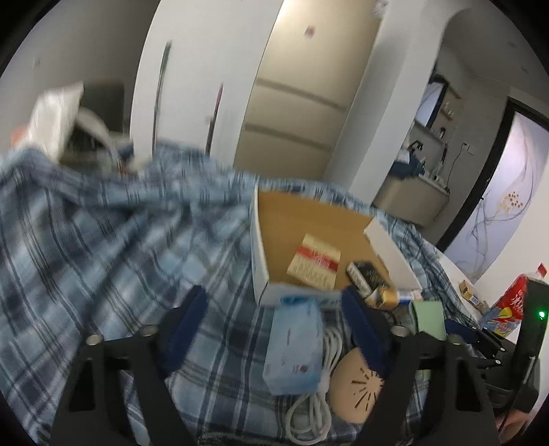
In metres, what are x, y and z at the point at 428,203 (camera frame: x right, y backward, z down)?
(1.308, -1.436, -0.241)

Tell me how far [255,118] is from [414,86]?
3.475ft

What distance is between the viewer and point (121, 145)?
326 millimetres

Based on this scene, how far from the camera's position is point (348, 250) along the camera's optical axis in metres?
0.33

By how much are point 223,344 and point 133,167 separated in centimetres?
36.7

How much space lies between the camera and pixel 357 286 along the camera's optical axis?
0.853 feet

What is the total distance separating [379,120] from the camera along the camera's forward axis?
1070mm

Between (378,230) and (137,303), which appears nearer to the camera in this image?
(137,303)

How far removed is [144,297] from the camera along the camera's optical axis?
163mm

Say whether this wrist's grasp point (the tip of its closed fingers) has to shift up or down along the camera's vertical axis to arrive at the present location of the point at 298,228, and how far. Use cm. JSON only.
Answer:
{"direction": "up", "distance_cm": 4.0}

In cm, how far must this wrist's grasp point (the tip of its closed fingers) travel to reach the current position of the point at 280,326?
6.2

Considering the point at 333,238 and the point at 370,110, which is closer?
the point at 333,238

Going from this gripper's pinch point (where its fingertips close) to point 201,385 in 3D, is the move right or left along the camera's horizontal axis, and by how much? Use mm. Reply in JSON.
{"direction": "left", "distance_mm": 54}

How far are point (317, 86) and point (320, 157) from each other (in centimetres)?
40.7

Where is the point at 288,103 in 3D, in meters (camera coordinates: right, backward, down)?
(0.067, -0.914, -0.640)

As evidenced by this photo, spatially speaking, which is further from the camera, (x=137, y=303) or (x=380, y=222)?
(x=380, y=222)

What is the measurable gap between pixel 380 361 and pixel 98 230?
28.0 centimetres

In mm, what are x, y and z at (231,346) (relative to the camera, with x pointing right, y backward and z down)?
(-37, -160, 99)

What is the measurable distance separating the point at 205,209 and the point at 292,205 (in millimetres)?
138

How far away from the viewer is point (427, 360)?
0.172 feet

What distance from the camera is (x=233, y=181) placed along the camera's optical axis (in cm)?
38.8

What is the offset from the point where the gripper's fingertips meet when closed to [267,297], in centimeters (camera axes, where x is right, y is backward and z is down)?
(-0.6, -5.9, 2.7)

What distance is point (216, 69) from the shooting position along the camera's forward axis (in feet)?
3.65

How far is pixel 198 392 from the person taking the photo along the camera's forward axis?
0.11 metres

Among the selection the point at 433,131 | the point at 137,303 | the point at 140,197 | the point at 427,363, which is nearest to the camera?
the point at 427,363

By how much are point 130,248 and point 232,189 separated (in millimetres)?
186

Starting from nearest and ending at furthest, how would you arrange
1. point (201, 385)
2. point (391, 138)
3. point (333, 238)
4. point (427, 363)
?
point (427, 363) < point (201, 385) < point (333, 238) < point (391, 138)
